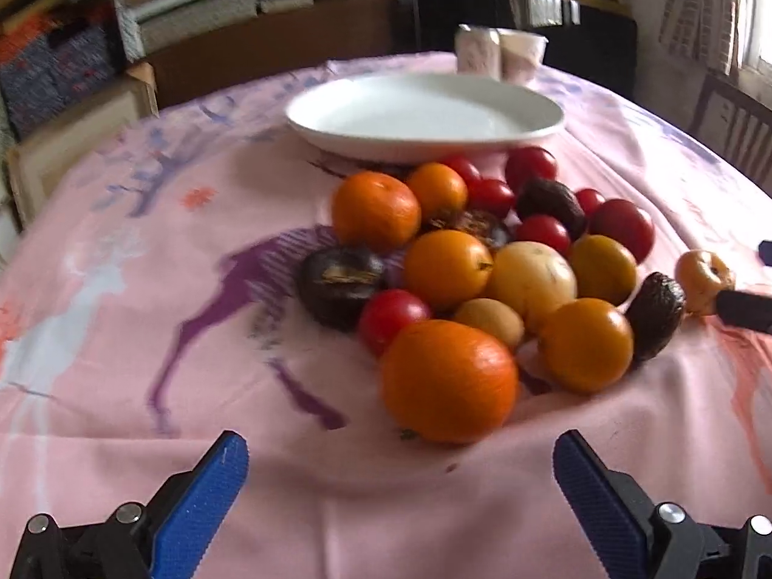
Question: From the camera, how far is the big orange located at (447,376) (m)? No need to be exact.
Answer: 0.11 m.

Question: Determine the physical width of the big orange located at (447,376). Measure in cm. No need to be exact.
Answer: 5 cm.

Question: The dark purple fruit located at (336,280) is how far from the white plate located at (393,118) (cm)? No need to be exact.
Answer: 25 cm.

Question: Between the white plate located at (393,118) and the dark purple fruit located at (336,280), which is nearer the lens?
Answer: The dark purple fruit.

